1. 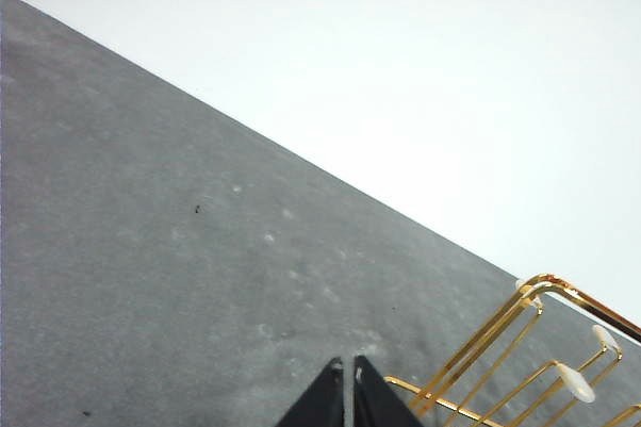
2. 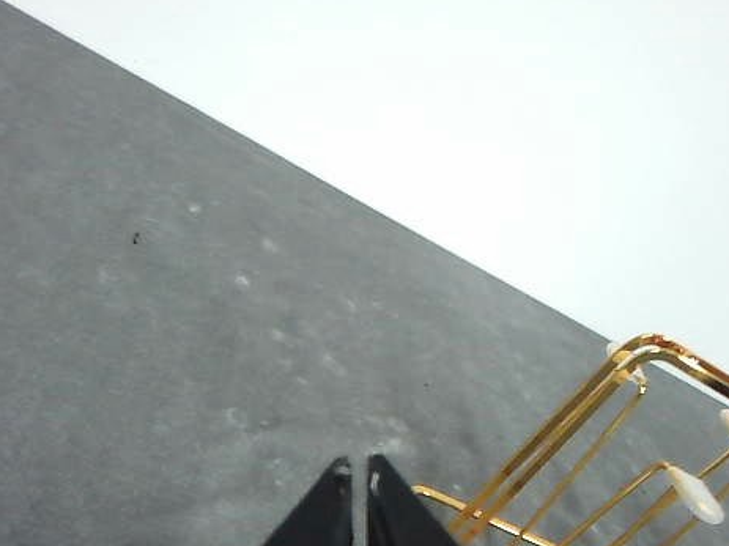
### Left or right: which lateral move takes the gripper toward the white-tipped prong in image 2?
Right

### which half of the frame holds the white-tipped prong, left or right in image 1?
Right

